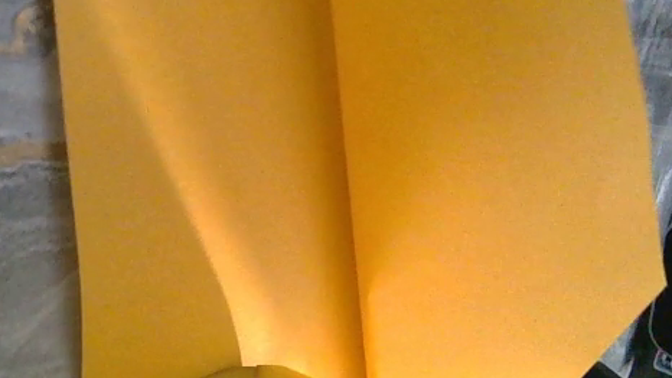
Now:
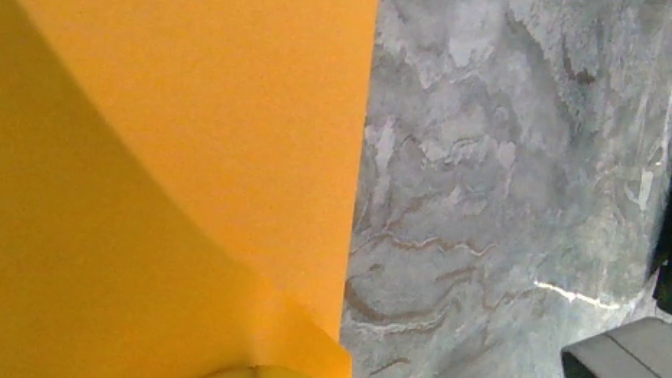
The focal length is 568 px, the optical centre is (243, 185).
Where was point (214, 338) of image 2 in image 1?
moved
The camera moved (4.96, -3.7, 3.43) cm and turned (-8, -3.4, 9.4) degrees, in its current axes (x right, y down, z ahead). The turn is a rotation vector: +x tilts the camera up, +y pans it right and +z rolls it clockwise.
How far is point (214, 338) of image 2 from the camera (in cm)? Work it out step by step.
In image 1: it moved, so can't triangulate
Estimated depth ~ 8.0 cm
